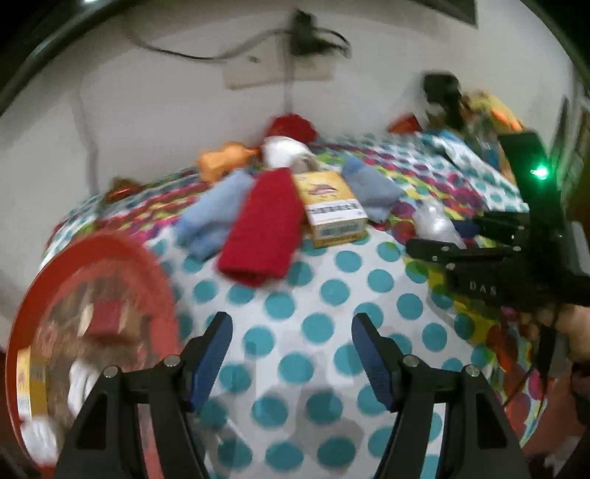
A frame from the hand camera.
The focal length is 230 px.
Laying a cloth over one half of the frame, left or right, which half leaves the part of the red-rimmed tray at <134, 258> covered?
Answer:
Left.
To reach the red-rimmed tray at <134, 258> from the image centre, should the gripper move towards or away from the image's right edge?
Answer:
Away from.
